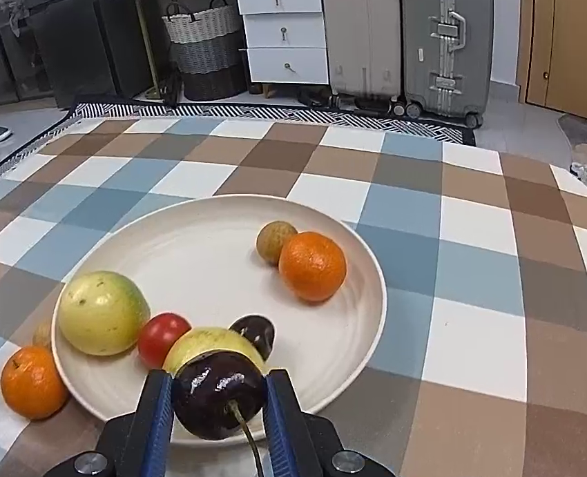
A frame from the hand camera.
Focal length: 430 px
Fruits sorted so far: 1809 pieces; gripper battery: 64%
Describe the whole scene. A gripper holds a fruit above a pale plate with several more fruits on it. The plate sits on a table with a blue, brown and white checked cloth. Behind the table are suitcases, a set of white drawers and a woven basket.
The spot at pixel column 369, row 399 — depth? Roughly is fine. Reply in plain English. Around 243 mm.
Could you estimate how much farther the spot at pixel column 447, row 32 is from the camera than the mandarin at pixel column 312, row 266? Roughly is fine. Reply in plain English. About 1384 mm further away.
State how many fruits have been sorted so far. So far, 1809 pieces of fruit have been sorted.
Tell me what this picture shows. The picture shows a gripper holding a piece of fruit over a plate of assorted fruit on a checked tablecloth.
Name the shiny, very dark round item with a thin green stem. It is a dark cherry.
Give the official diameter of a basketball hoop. A standard basketball hoop is 18 inches, or about 46 centimetres, in diameter.
